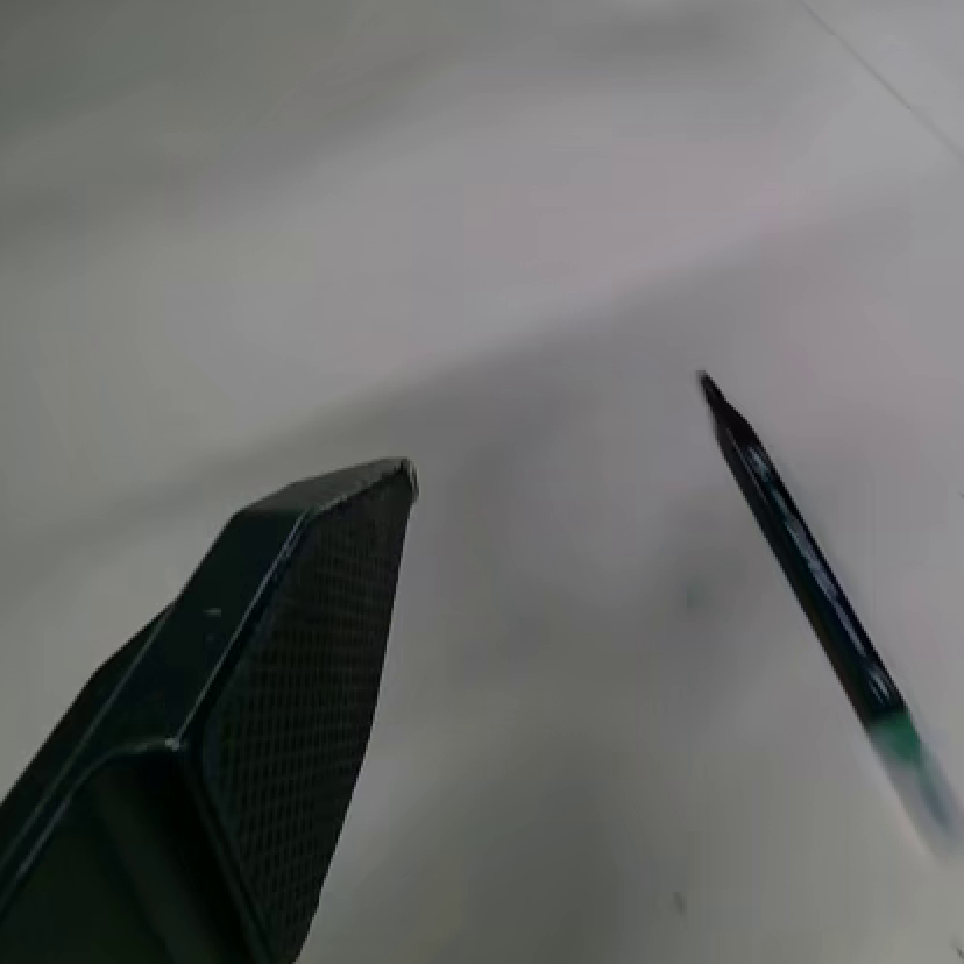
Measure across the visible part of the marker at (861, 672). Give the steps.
Physical span: about 13.6 cm
Edges: (704, 372), (952, 844)
Span in pixels = sqrt((952 - 704)^2 + (844 - 372)^2) = 533 px
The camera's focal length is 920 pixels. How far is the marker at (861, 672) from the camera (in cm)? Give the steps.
Distance = focal length * physical span / span in pixels = 920 * 13.6 / 533 = 23.5 cm
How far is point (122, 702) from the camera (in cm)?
6.0
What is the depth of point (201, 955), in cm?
6.4
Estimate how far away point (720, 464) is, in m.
0.253
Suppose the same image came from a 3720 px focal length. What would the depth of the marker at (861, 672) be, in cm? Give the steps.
Distance = focal length * physical span / span in pixels = 3720 * 13.6 / 533 = 94.9 cm
